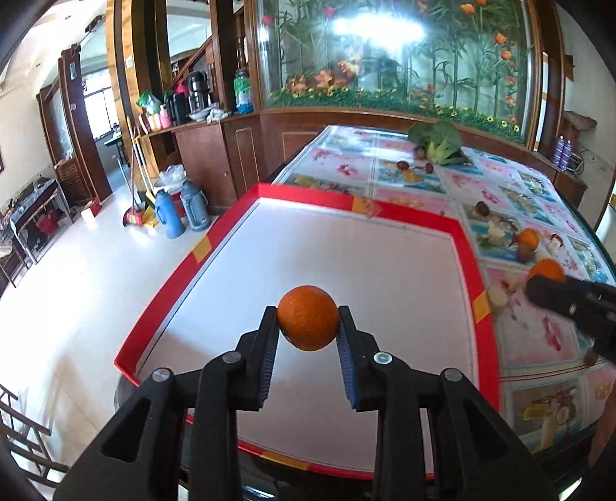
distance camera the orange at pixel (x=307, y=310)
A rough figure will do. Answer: About 0.10 m
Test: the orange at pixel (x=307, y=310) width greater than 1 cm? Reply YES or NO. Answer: YES
